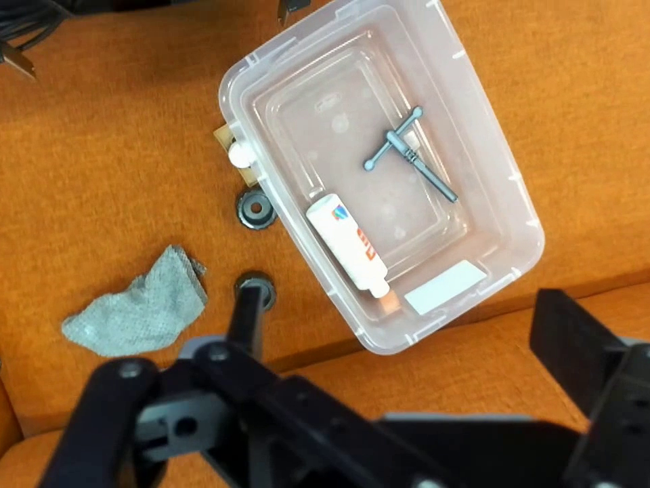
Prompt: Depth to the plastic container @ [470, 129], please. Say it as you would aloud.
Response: sixty-three centimetres

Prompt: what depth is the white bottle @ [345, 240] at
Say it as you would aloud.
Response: sixty-seven centimetres

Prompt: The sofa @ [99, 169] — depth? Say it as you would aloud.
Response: sixty-four centimetres

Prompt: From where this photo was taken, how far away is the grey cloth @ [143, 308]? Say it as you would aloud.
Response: sixty-six centimetres

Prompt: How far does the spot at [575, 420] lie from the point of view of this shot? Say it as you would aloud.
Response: fifty-eight centimetres

